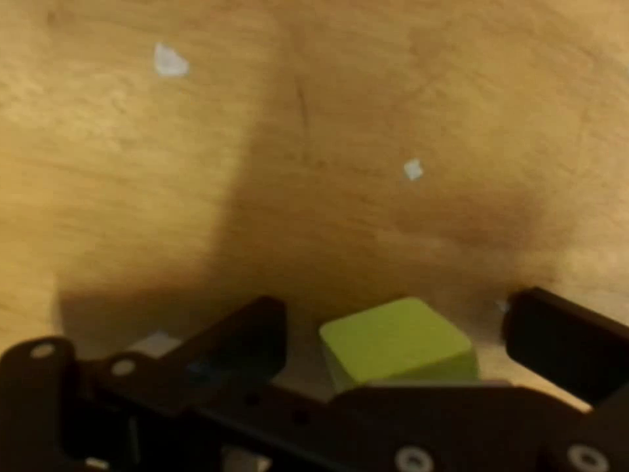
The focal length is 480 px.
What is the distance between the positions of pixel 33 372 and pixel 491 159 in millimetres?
115

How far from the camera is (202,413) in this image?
0.286 feet

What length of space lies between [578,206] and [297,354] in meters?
0.087

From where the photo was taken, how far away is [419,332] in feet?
0.392

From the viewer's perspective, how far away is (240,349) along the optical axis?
0.343 feet

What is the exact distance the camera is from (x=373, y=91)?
11.5cm

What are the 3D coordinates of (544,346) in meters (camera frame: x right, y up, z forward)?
(0.065, -0.032, 0.140)

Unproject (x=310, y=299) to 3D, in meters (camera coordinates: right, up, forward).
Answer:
(-0.001, -0.018, 0.132)

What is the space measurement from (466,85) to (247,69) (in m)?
0.052

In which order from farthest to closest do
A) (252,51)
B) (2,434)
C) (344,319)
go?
(344,319) → (252,51) → (2,434)

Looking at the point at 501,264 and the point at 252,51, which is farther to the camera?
the point at 501,264

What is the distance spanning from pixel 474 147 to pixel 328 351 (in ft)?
0.209

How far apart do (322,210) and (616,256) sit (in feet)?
0.282

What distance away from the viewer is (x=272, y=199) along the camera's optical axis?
0.120 metres

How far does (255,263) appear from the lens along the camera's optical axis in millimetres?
126

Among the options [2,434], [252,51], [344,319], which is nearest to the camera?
[2,434]

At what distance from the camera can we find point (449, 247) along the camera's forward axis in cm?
13.2

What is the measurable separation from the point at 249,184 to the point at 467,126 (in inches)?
2.19

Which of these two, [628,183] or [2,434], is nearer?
[2,434]

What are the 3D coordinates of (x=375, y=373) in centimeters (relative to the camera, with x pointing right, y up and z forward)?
(1.4, -3.1, 11.0)

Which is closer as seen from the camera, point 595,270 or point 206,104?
point 206,104

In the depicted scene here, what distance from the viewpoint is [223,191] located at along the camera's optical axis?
11.8cm

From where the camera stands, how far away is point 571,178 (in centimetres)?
12.9
